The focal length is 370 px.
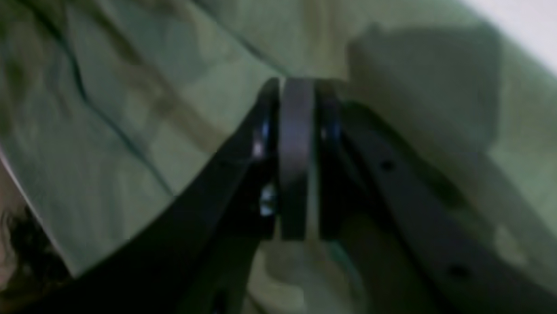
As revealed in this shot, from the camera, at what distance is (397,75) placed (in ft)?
0.402

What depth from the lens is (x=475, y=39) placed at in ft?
0.352

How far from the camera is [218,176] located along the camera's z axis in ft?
0.258

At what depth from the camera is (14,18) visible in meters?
0.238

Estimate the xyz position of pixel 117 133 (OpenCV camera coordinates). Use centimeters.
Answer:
(-8.6, -1.3, 20.6)

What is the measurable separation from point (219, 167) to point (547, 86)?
0.307 ft

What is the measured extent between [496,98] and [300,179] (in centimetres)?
6.7

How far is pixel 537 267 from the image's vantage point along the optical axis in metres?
0.109

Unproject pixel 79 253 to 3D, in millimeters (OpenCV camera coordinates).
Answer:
(-125, 60, 247)

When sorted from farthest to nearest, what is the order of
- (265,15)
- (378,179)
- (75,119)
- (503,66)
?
1. (75,119)
2. (265,15)
3. (503,66)
4. (378,179)

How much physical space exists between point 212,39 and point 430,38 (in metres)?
0.091

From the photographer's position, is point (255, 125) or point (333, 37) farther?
point (333, 37)

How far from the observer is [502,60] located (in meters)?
0.104

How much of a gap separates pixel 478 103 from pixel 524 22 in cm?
2.6

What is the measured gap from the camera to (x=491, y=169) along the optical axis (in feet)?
0.366

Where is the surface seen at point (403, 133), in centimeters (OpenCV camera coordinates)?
(4.3, -0.8, 12.5)

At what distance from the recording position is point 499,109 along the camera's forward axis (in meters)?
0.107

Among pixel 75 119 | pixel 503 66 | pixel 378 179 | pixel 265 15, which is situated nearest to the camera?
pixel 378 179

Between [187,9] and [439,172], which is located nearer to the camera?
[439,172]

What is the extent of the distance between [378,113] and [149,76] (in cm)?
11.6

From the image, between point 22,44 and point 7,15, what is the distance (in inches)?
0.88

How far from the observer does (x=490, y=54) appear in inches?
4.17

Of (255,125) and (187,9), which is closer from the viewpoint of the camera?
(255,125)
